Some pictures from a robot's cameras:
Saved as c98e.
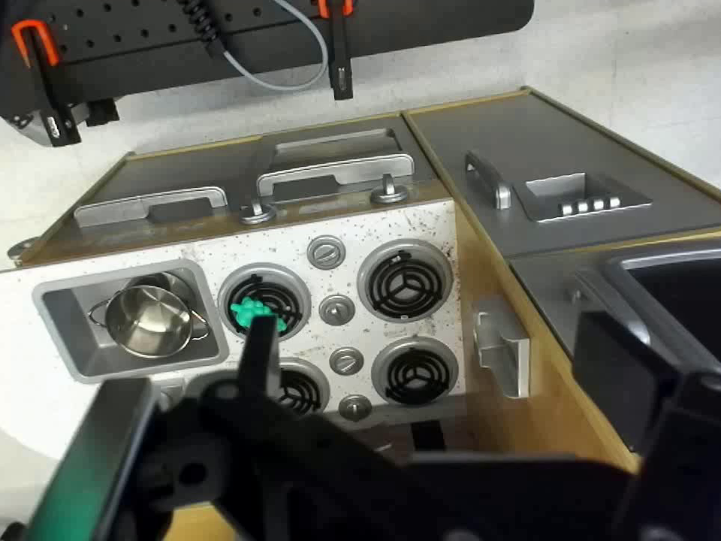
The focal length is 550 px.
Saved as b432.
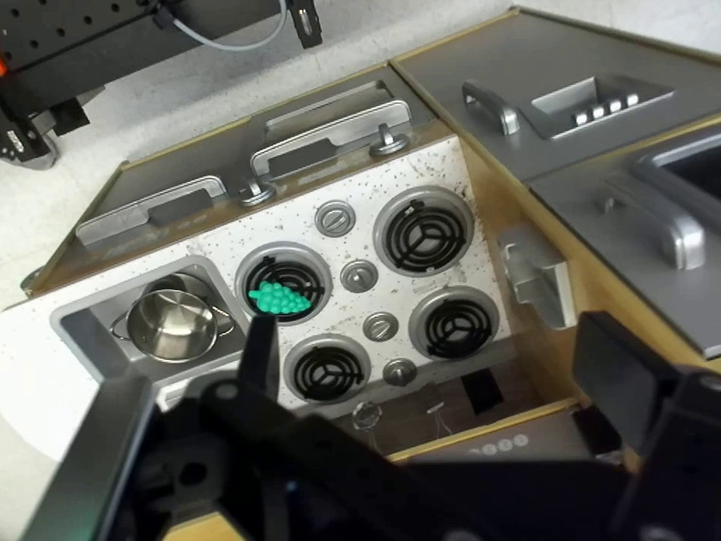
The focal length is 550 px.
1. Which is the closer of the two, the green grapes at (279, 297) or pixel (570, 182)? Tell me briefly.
Should be pixel (570, 182).
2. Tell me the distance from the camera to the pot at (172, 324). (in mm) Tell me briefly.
Looks like 794 millimetres.
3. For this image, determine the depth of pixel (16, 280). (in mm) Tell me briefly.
1311 millimetres from the camera.
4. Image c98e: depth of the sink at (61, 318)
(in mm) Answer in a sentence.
The sink at (61, 318) sits about 796 millimetres away.
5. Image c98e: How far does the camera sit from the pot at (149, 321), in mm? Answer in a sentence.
I'd estimate 817 millimetres.
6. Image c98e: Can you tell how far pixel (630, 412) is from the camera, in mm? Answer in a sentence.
Its depth is about 132 millimetres.
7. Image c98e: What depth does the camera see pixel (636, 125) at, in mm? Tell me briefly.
1264 millimetres, roughly.
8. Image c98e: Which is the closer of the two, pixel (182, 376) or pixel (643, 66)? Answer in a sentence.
Pixel (182, 376) is closest.
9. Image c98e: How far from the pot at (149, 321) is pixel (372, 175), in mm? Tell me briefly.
approx 403 millimetres
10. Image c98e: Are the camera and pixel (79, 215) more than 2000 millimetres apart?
no
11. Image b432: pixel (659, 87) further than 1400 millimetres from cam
no
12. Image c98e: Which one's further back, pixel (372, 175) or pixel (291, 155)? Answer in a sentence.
I think pixel (291, 155).
